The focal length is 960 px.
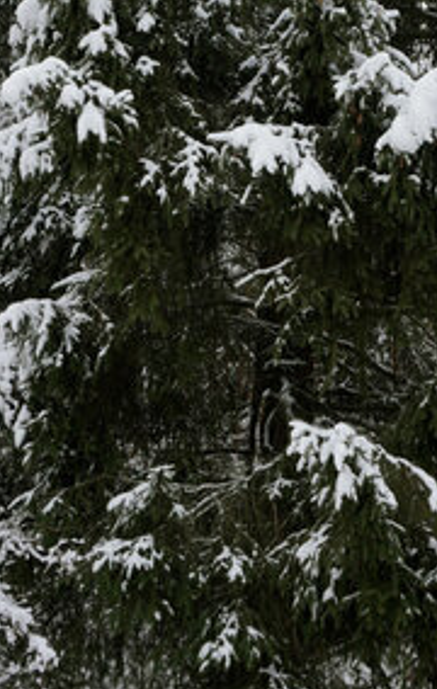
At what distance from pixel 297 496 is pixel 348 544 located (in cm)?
92

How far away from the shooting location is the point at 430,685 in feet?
15.7

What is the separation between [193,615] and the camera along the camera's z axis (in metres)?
4.93

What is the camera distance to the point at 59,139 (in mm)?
4350

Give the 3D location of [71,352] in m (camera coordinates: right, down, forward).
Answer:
(-0.77, 0.04, 5.11)

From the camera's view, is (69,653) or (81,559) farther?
(69,653)

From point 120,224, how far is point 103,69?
0.77 meters

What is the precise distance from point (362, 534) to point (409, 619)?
529 mm

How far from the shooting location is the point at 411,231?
4388mm

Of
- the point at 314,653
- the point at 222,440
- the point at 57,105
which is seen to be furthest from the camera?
the point at 222,440

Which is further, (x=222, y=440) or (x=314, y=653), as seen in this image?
(x=222, y=440)

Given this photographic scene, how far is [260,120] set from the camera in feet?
18.1

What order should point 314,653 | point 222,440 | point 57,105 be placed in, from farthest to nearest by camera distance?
point 222,440 > point 314,653 > point 57,105

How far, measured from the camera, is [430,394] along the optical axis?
15.6ft

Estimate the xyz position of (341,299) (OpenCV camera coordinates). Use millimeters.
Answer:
(599, -224, 4662)

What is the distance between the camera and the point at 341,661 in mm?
5672

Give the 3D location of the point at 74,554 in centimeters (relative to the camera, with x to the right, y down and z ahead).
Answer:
(-72, 104, 499)

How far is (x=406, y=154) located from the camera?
404cm

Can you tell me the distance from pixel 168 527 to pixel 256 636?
0.65 metres

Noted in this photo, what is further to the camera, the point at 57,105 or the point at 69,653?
the point at 69,653

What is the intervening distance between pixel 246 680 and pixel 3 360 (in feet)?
6.62

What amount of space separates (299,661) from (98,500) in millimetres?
1378

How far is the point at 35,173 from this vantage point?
4.91m
